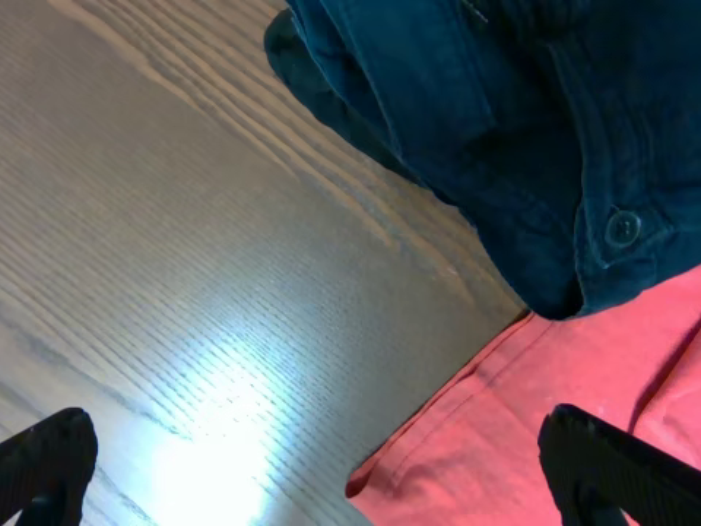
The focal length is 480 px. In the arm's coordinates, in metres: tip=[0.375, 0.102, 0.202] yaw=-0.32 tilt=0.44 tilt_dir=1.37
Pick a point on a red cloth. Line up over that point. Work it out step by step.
Red cloth: at (668, 364)
Spot straight below the gripper: (334, 309)
Gap right in the picture ≈ 0.209 m
Gap up in the picture ≈ -0.031 m
Picture right, in the arm's axes = (cos(yaw), sin(yaw)) = (cos(-0.32), sin(-0.32)) = (0.949, -0.315)
Picture up, in the arm's axes = (-sin(yaw), cos(yaw)) = (0.315, 0.949)
Move = gap right × picture right + gap up × picture up = 0.209 × (0.949, -0.315) + (-0.031) × (0.315, 0.949) = (0.189, -0.095) m
New position = tip + move = (0.375, 0.102) + (0.189, -0.095) = (0.564, 0.007) m
Distance to move = √(0.189² + (-0.095)²) = 0.212 m
Lined up before the move (within 0.02 m)? 0.212 ≥ 0.02, so no
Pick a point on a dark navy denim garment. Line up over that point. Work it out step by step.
Dark navy denim garment: at (580, 114)
Spot straight below the gripper: (334, 309)
Gap right in the picture ≈ 0.094 m
Gap up in the picture ≈ 0.089 m
Picture right, in the arm's axes = (cos(yaw), sin(yaw)) = (cos(-0.32), sin(-0.32)) = (0.949, -0.315)
Picture up, in the arm's axes = (-sin(yaw), cos(yaw)) = (0.315, 0.949)
Move = gap right × picture right + gap up × picture up = 0.094 × (0.949, -0.315) + 0.089 × (0.315, 0.949) = (0.117, 0.055) m
New position = tip + move = (0.375, 0.102) + (0.117, 0.055) = (0.492, 0.157) m
Distance to move = √(0.117² + 0.055²) = 0.129 m
Lined up before the move (within 0.02 m)? 0.129 ≥ 0.02, so no
